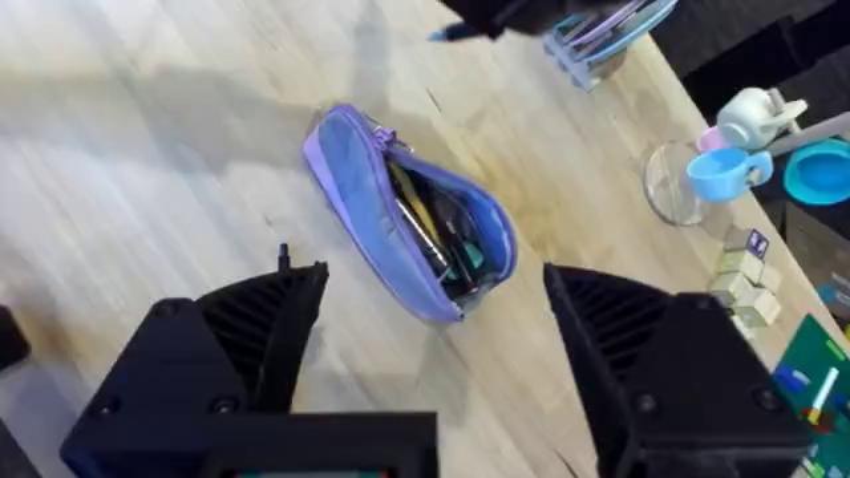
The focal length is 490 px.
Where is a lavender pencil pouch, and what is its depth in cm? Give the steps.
Position in the image: (352, 148)
Opposite edges: (325, 112), (485, 293)
Apparent span = sqrt((485 - 325)**2 + (293 - 112)**2) = 242 px
True span ~ 21.4 cm
Depth = focal length * true span / apparent span = 490 * 21.4 / 242 = 43.3 cm
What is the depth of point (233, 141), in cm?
44.4
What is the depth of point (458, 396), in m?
0.468
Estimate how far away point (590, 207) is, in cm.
55.0
